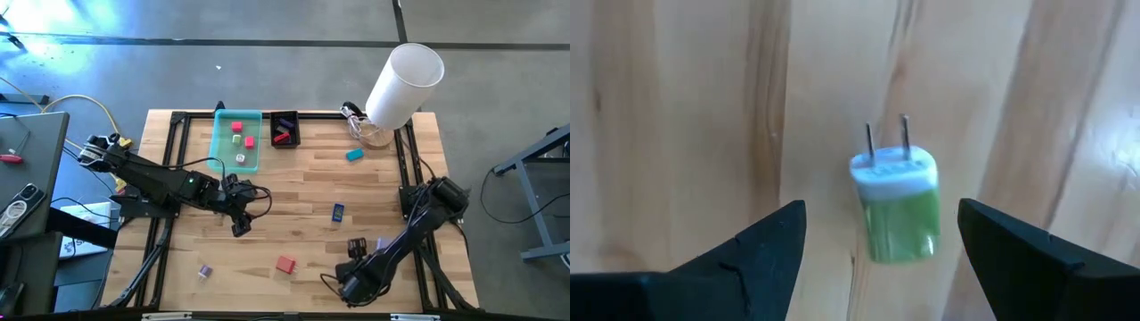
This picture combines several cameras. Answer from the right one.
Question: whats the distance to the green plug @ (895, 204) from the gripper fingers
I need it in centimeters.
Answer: 1.4

